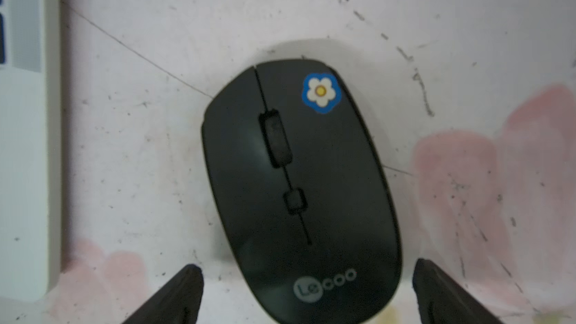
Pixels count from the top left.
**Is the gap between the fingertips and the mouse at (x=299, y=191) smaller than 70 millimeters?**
Yes.

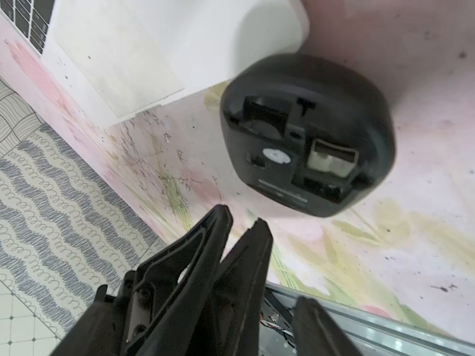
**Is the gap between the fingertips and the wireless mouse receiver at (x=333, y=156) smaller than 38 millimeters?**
No.

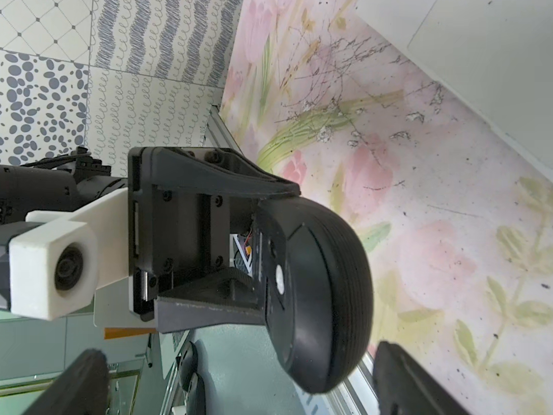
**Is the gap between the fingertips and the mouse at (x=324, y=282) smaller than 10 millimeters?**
No.

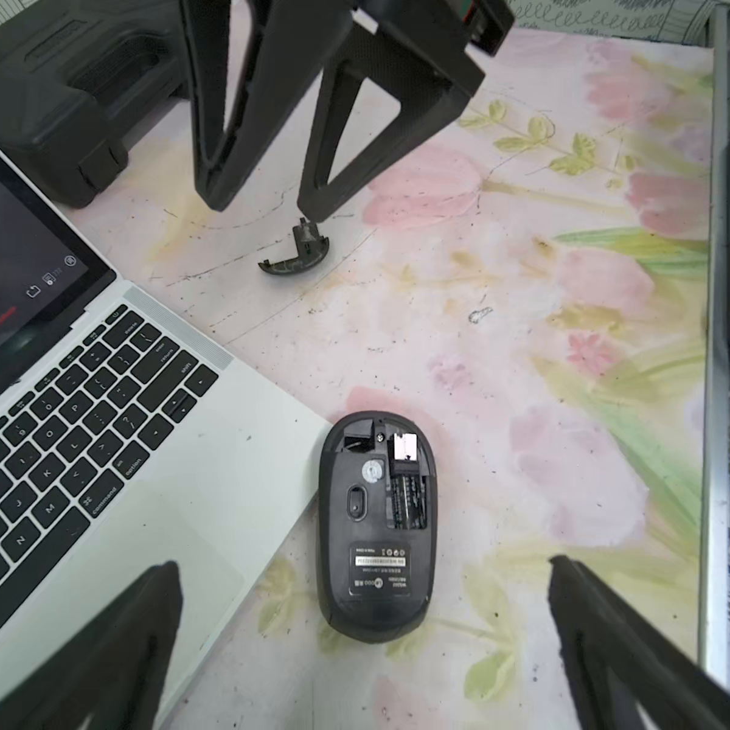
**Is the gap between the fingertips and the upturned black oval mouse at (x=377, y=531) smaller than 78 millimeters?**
No.

